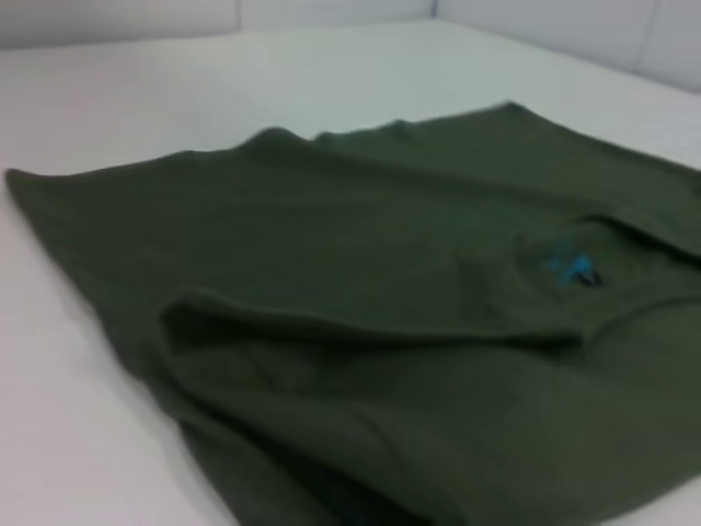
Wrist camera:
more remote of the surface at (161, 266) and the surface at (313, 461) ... the surface at (161, 266)
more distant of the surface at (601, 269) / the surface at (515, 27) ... the surface at (515, 27)
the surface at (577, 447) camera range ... 28.8 centimeters
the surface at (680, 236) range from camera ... 47.1 centimeters
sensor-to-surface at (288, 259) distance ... 41.1 centimeters
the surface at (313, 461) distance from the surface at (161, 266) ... 17.8 centimeters
